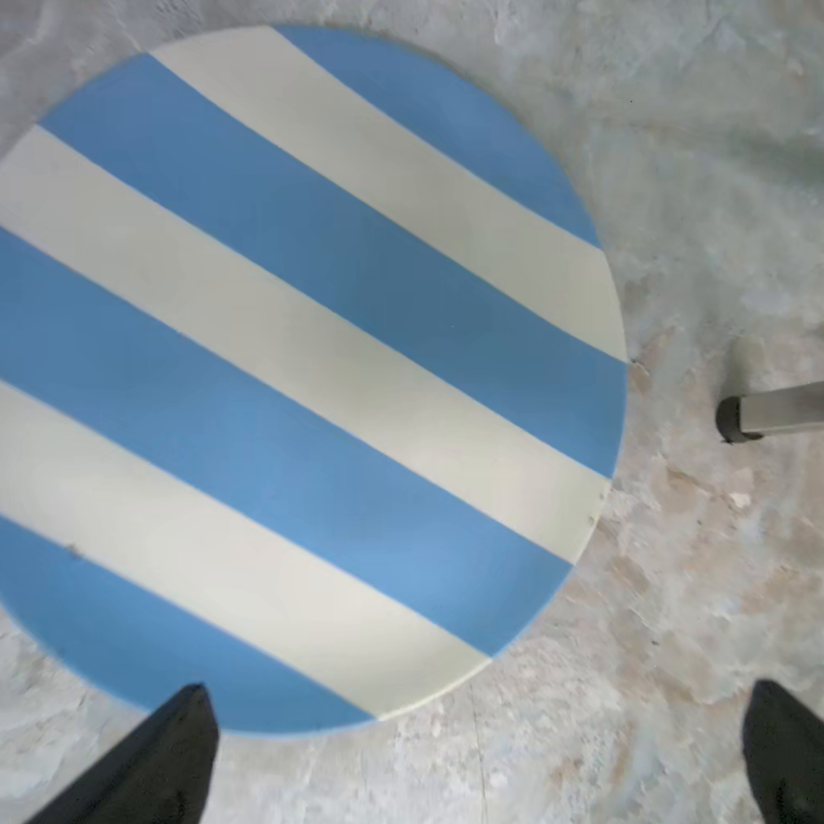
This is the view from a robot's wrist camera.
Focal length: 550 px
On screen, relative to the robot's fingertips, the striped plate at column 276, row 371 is higher.
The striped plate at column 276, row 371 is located 114 mm from the end effector's fingertips.
